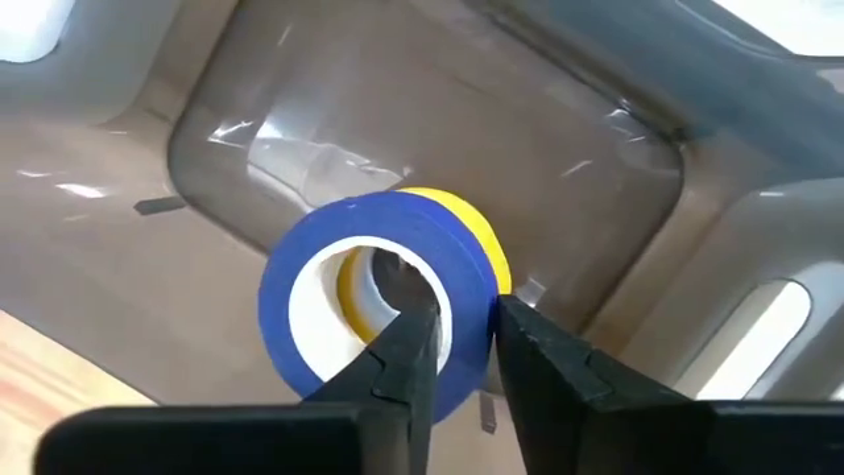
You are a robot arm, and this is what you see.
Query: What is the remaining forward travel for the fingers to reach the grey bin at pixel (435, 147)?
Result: 59 millimeters
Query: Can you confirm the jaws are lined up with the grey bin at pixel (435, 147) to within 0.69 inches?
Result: No
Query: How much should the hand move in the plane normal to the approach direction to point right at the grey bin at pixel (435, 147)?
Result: Left 9 millimeters, up 32 millimeters
